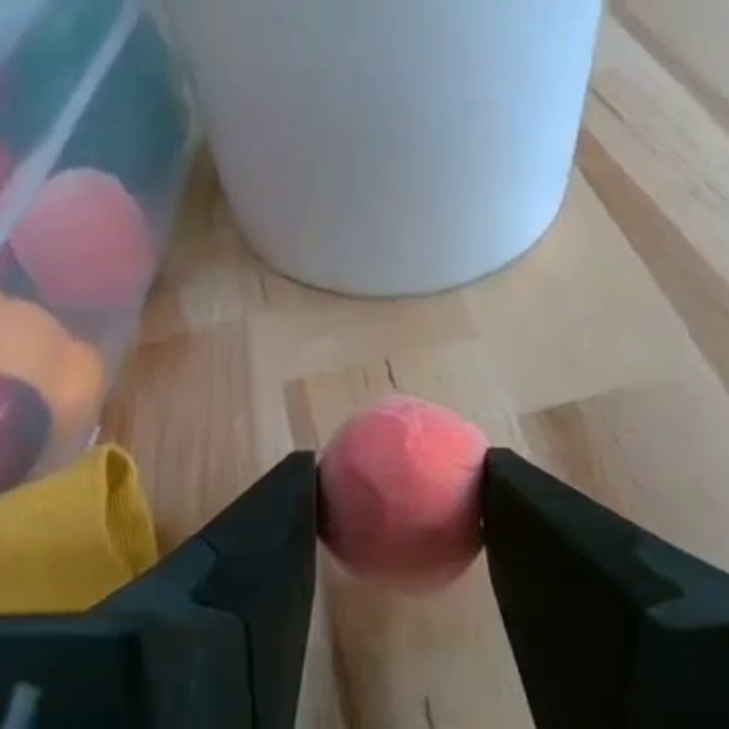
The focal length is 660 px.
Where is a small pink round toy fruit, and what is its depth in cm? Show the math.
Position in the image: (399, 487)
Edges: (395, 585), (406, 397)
Span in the image = √((406 − 395)² + (585 − 397)²) = 188 px
Actual span ≈ 2.9 cm
Depth = focal length × actual span ÷ span in the image = 660 × 2.9 ÷ 188 = 10.2 cm
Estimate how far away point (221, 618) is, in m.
0.056
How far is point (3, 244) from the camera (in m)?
0.101
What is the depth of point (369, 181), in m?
0.133
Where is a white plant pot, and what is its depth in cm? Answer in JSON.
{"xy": [383, 122], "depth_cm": 12.2}
